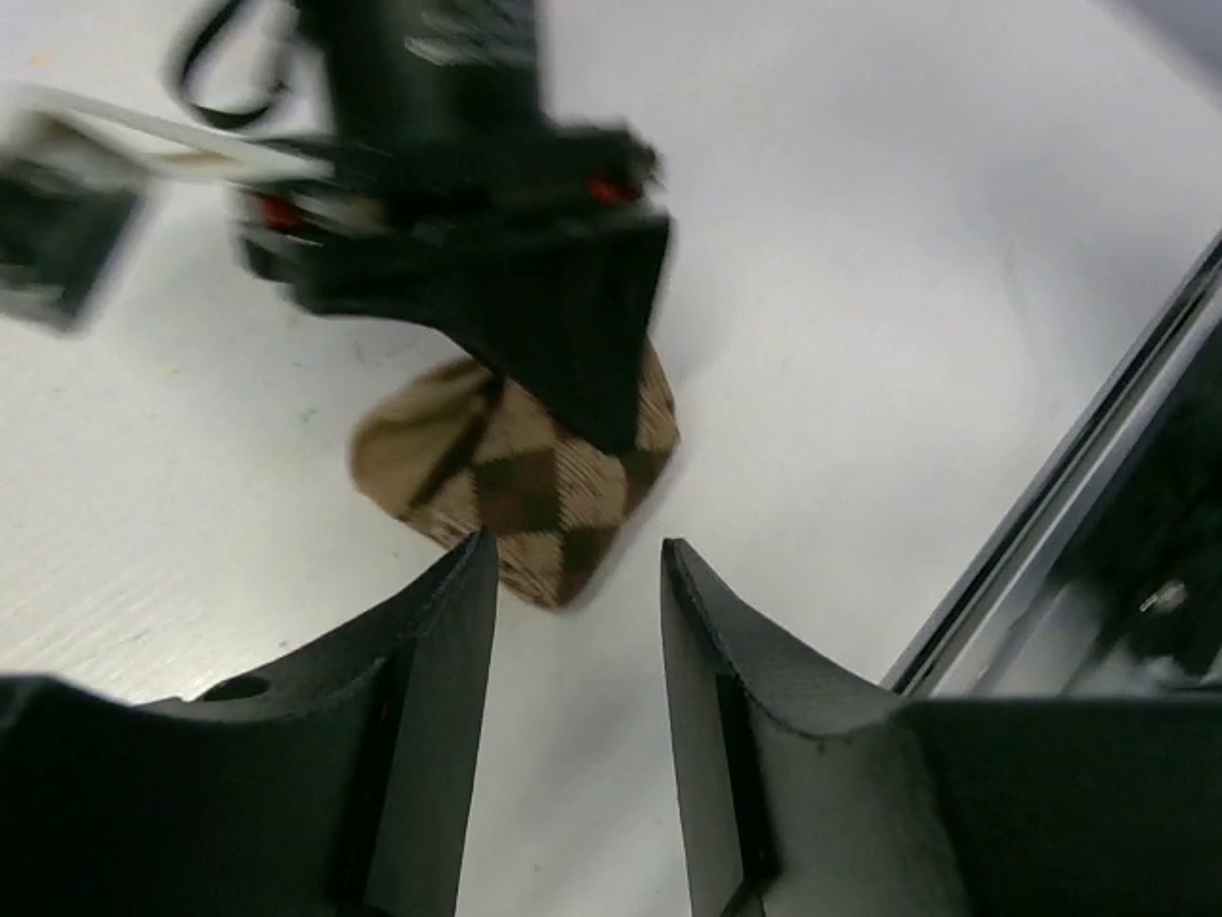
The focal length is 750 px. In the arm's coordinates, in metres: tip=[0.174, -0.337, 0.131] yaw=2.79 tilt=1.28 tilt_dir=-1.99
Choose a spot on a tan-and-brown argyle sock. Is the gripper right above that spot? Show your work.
Tan-and-brown argyle sock: at (461, 453)
Where the gripper would land: (513, 642)
Gap right in the image ≈ -0.024 m
Gap up in the image ≈ 0.053 m
Image right, in the arm's axes = (cos(yaw), sin(yaw)) = (cos(2.79), sin(2.79)) = (-0.939, 0.344)
Image up, in the arm's axes = (-sin(yaw), cos(yaw)) = (-0.344, -0.939)
Move = gap right × image right + gap up × image up = -0.024 × (-0.939, 0.344) + 0.053 × (-0.344, -0.939) = (0.004, -0.058) m
New position = tip + move = (0.174, -0.337) + (0.004, -0.058) = (0.178, -0.395) m
Length of the move = √(0.004² + (-0.058)²) = 0.058 m
Lined up (within 0.02 m)? 0.058 ≥ 0.02, so no
